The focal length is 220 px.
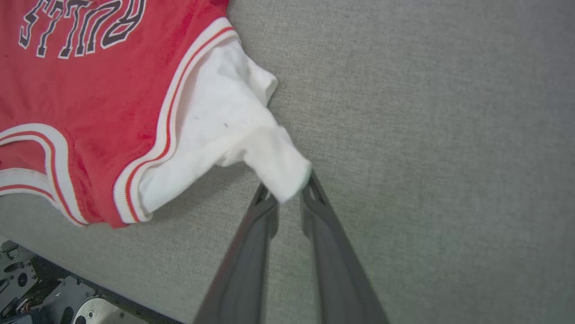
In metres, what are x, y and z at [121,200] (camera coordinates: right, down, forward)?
(-0.101, 0.025, 0.131)

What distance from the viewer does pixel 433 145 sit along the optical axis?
0.436 feet

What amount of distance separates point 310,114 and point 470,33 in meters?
0.125

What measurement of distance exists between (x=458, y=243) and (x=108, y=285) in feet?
0.777

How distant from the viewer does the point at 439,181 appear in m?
0.130

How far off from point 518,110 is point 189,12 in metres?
0.232

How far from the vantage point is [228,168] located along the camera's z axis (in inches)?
5.69

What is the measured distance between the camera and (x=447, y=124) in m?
0.134

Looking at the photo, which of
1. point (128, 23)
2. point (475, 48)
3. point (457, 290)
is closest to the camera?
point (457, 290)

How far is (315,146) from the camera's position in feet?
0.461

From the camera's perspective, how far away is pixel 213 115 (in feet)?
0.446

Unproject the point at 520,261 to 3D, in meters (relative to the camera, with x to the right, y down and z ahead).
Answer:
(0.135, 0.058, 0.117)

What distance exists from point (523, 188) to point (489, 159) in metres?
0.025

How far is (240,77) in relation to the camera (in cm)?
13.9

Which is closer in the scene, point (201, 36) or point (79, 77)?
point (201, 36)

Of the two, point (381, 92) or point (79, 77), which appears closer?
point (381, 92)

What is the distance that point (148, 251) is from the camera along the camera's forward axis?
0.488 feet

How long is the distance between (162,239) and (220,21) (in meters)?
0.156

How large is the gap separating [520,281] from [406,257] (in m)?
0.065

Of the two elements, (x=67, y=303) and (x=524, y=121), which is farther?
(x=67, y=303)

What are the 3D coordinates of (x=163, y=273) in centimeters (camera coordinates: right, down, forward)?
(-8.3, 7.7, 14.6)

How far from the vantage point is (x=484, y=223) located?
123mm

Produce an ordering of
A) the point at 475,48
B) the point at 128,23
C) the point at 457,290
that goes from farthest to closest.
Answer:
1. the point at 128,23
2. the point at 475,48
3. the point at 457,290
